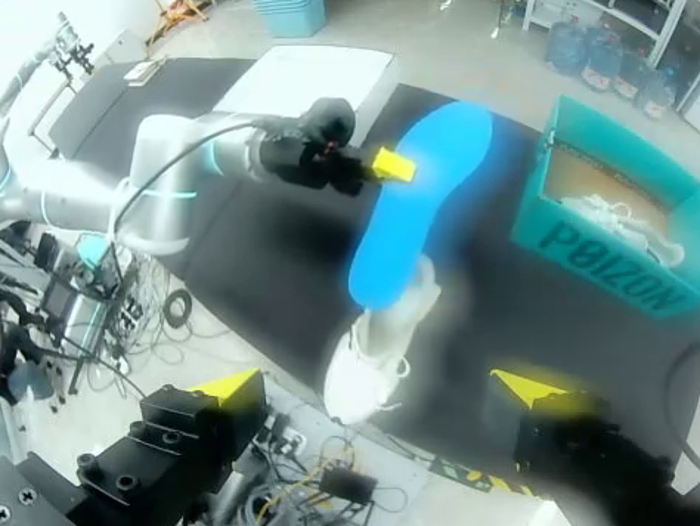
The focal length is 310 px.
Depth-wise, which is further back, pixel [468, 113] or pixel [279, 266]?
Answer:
pixel [279, 266]
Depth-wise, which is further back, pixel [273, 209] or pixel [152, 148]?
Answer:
pixel [273, 209]
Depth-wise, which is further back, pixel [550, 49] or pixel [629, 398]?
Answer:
pixel [550, 49]
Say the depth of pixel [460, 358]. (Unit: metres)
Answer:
0.473 m
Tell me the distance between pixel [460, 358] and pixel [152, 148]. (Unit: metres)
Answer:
0.550 m
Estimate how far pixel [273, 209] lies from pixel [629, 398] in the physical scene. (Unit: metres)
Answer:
0.822 m
